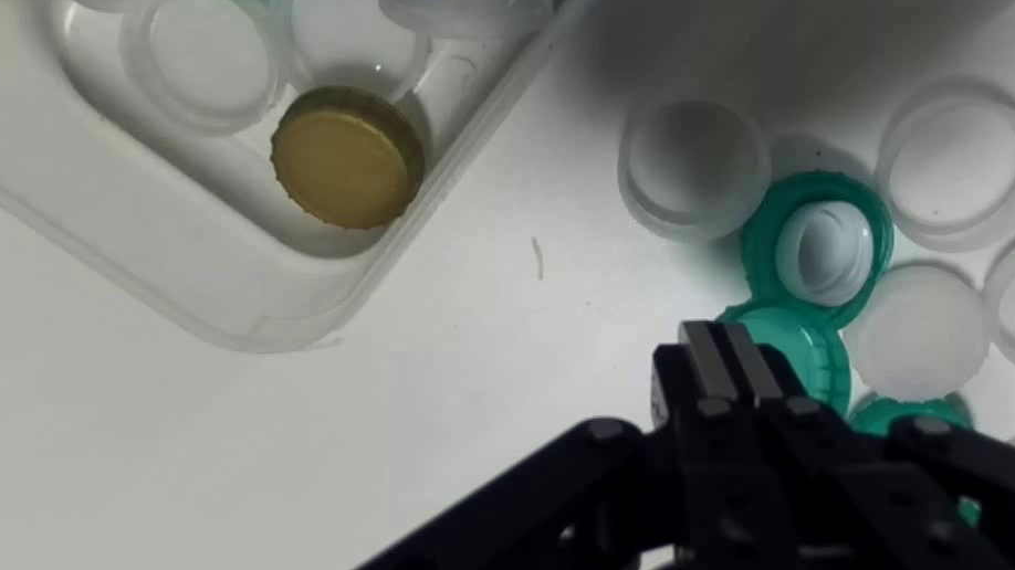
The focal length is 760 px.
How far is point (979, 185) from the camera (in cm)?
20.6
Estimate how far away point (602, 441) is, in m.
0.12
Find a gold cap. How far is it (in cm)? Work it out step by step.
Location: (346, 162)
Edges: (282, 118), (414, 197)
Size in pixels = sqrt((414 - 282)^2 + (197 - 118)^2) = 154 px
Actual size ≈ 3.8 cm
Depth = focal length * actual size / size in pixels = 760 * 3.8 / 154 = 18.8 cm
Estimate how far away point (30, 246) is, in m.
0.23
